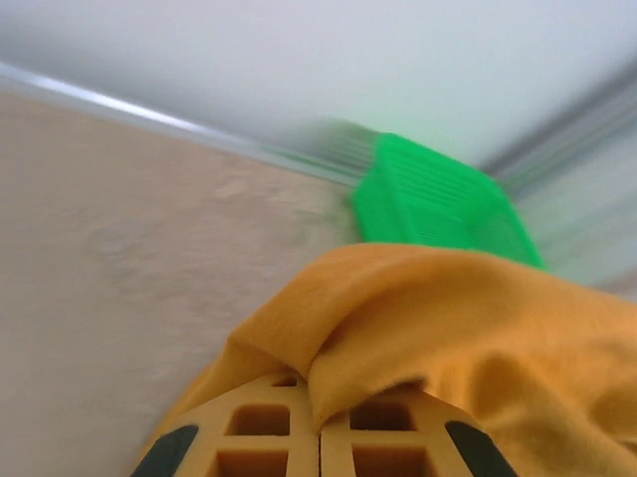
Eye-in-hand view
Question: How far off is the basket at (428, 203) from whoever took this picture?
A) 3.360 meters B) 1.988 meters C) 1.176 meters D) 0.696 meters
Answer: D) 0.696 meters

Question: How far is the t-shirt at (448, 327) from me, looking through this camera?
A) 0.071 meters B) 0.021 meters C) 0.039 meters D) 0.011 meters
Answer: A) 0.071 meters

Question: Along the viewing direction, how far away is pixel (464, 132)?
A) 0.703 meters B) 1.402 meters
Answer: A) 0.703 meters

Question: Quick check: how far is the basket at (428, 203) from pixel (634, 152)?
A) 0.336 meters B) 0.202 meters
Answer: A) 0.336 meters

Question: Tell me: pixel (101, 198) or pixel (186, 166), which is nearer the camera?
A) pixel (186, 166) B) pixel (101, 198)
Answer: B) pixel (101, 198)

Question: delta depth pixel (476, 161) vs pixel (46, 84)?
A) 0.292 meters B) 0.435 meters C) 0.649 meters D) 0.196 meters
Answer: B) 0.435 meters

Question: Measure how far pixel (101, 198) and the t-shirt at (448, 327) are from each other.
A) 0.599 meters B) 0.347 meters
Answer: B) 0.347 meters

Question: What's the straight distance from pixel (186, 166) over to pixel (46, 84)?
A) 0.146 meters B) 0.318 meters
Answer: A) 0.146 meters

